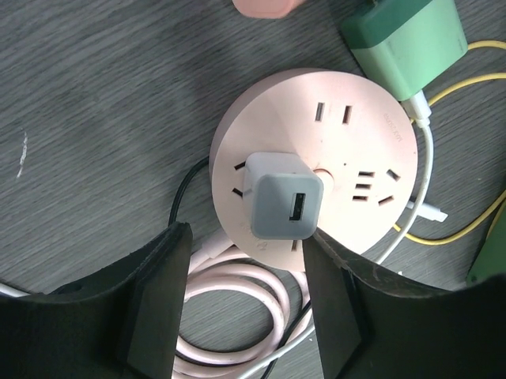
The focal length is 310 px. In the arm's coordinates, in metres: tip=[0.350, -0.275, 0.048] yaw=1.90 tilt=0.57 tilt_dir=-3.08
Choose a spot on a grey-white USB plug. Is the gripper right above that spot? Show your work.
Grey-white USB plug: at (286, 205)
Where the gripper would land: (246, 229)
Offset right in the image ≈ 0.010 m
Offset up in the image ≈ 0.024 m
Image right, in the arm's axes = (cos(yaw), sin(yaw)) = (cos(1.90), sin(1.90)) = (-0.323, 0.946)
Image up, in the arm's axes = (-sin(yaw), cos(yaw)) = (-0.946, -0.323)
Move = offset right × image right + offset up × image up = 0.010 × (-0.323, 0.946) + 0.024 × (-0.946, -0.323) = (-0.026, 0.002) m
Target = tip + move = (0.350, -0.275) + (-0.026, 0.002) = (0.324, -0.273) m
Length of the move = √((-0.026)² + 0.002²) = 0.026 m
Lined up (within 0.02 m)? 0.026 ≥ 0.02, so no
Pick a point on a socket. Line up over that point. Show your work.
Socket: at (277, 118)
Where the gripper would land: (246, 229)
Offset right in the image ≈ 0.013 m
Offset up in the image ≈ 0.053 m
Image right, in the arm's axes = (cos(yaw), sin(yaw)) = (cos(1.90), sin(1.90)) = (-0.323, 0.946)
Image up, in the arm's axes = (-sin(yaw), cos(yaw)) = (-0.946, -0.323)
Move = offset right × image right + offset up × image up = 0.013 × (-0.323, 0.946) + 0.053 × (-0.946, -0.323) = (-0.054, -0.005) m
Target = tip + move = (0.350, -0.275) + (-0.054, -0.005) = (0.296, -0.280) m
Length of the move = √((-0.054)² + (-0.005)²) = 0.054 m
Lined up before the move (within 0.02 m)? 0.054 ≥ 0.02, so no
